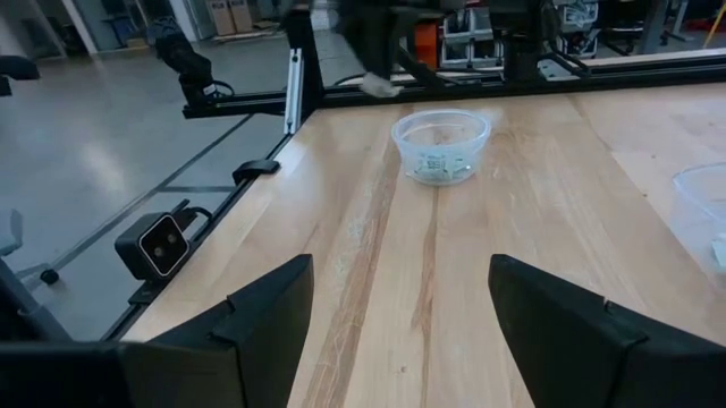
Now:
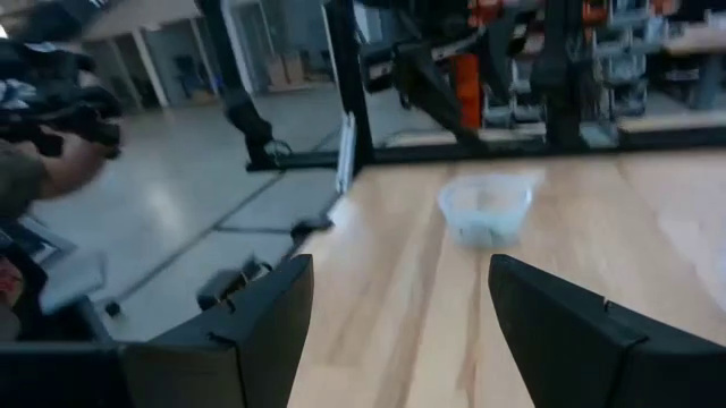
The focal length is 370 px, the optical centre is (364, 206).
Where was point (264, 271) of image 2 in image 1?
[201, 217]
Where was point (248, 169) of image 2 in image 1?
[187, 115]
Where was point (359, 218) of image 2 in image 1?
[308, 159]
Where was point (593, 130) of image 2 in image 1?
[550, 67]
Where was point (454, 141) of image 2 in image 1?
[409, 78]
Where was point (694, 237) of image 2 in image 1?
[646, 167]
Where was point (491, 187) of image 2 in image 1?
[448, 123]
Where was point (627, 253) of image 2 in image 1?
[584, 184]
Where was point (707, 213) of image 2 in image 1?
[657, 145]
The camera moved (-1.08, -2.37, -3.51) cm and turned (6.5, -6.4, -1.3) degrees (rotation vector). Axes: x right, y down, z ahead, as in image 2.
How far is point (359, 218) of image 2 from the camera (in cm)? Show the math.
Match in image 1: (308, 159)
Lens distortion: small
Corrected for the turn = (308, 159) rotated by (-6.5, 6.4, 1.3) degrees = (351, 201)
Disparity in y = 201 - 218 = -17 px
Pixels from centre = 201 - 206 = -5 px
Depth = (focal length · move down - pixels from centre · move ahead) / disparity = (370 · (-2.37) - (-5) · (-3.51)) / (-17) = (-876.9 - 17.55) / (-17) = -894.45 / (-17) = 52.6 cm
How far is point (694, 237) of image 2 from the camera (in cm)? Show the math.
Match in image 1: (646, 167)
Lens distortion: small
Corrected for the turn = (646, 167) rotated by (-6.5, 6.4, 1.3) degrees = (717, 215)
Disparity in x = 717 - 694 = 23 px
Pixels from centre = 717 - 364 = 353 px
Depth = (focal length · move right - pixels from centre · move ahead) / disparity = (370 · (-1.08) - 353 · (-3.51)) / 23 = (-399.6 - (-1239.03)) / 23 = 839.43 / 23 = 36.5 cm
